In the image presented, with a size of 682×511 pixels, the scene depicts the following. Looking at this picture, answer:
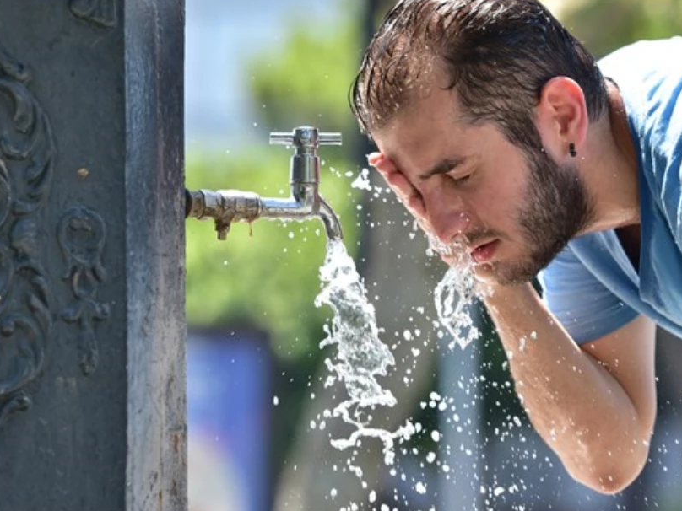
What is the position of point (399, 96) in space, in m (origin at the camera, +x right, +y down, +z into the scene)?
(0.09, -0.24, 5.23)

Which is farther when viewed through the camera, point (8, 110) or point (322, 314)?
point (322, 314)

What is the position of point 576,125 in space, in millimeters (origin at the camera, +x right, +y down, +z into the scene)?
(360, -199, 5385)

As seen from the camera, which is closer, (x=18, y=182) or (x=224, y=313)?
(x=18, y=182)

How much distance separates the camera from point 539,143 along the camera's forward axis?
5342 millimetres

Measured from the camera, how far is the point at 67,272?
4412 mm

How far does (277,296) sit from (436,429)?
1.04 metres

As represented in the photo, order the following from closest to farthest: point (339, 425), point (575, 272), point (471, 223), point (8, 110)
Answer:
point (8, 110), point (471, 223), point (575, 272), point (339, 425)

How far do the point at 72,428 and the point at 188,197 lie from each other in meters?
0.64

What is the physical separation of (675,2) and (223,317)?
2.82 m

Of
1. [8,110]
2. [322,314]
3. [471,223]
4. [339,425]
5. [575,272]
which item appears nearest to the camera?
[8,110]

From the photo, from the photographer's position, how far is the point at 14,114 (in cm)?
439

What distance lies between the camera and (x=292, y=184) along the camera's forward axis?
564 centimetres

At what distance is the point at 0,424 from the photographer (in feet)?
14.3

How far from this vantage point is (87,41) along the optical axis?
4448 millimetres

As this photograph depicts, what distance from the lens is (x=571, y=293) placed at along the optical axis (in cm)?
658

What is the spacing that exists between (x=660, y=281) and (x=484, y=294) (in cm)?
67

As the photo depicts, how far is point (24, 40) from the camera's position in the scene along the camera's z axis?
14.5 feet

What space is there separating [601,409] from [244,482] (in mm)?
9280

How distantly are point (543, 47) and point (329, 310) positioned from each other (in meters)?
11.6

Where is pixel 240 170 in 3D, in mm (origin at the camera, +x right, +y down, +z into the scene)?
(-509, -432, 17958)

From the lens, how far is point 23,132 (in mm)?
4394
